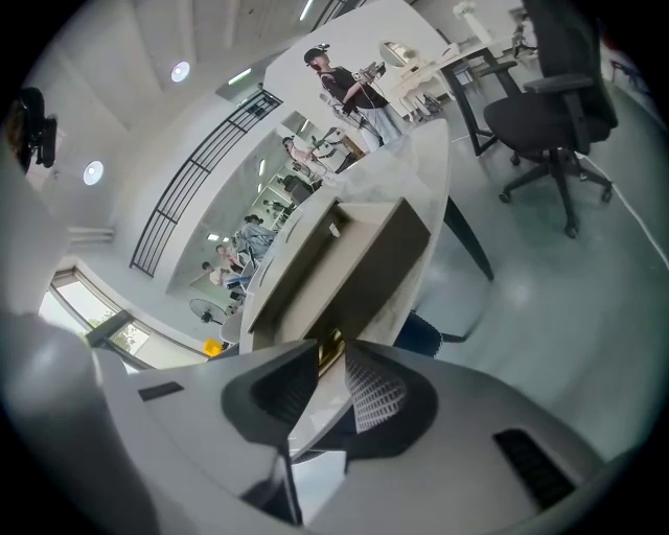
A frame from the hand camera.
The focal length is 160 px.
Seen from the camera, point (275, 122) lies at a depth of 3.18 m.
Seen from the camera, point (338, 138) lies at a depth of 3.40 m.
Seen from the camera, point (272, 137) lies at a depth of 3.57 m.
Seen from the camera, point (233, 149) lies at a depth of 2.91 m.
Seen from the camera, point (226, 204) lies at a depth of 4.12 m.
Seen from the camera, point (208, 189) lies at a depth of 2.84 m.
